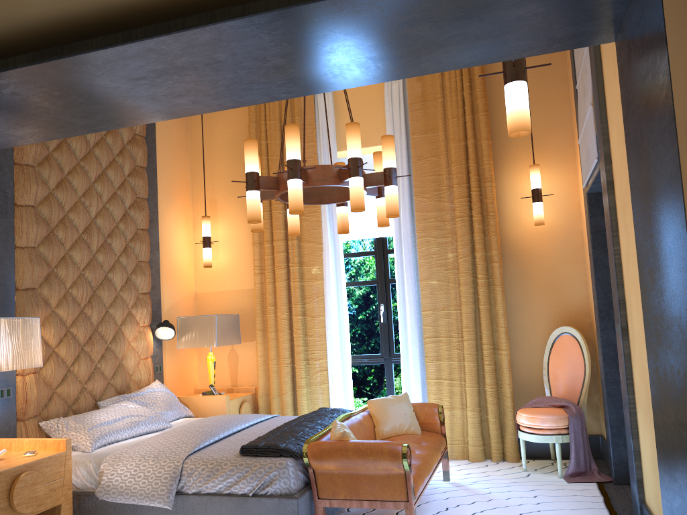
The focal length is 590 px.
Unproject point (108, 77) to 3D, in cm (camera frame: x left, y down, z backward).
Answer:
(74, -61, -188)

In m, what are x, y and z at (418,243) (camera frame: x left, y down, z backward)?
(-0.70, -0.25, -5.54)

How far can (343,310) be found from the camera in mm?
5763

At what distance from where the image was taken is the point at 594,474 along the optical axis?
14.8 ft

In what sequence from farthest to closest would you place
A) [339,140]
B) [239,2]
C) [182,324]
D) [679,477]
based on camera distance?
1. [339,140]
2. [182,324]
3. [239,2]
4. [679,477]

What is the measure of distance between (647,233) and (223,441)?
3.12 meters

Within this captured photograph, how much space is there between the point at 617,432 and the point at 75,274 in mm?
4219

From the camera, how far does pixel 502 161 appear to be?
551cm

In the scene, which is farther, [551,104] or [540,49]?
[551,104]

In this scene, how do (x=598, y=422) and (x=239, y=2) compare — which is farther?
(x=598, y=422)

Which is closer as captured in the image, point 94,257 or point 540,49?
point 540,49

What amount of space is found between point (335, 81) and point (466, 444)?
13.5 feet

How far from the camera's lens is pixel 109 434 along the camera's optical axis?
4.10m

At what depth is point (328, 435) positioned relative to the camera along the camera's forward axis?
3.75 meters

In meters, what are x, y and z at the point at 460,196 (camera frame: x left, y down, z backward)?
(-1.06, -0.66, -5.38)

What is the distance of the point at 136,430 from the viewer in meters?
4.33

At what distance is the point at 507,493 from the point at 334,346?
6.94 feet

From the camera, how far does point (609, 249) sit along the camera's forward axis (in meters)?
3.59

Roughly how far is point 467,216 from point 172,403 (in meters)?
3.06

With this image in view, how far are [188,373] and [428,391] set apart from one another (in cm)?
246

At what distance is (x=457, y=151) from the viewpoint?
5419 mm

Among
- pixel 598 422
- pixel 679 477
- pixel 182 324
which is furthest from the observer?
pixel 182 324

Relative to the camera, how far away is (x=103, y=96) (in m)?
2.03
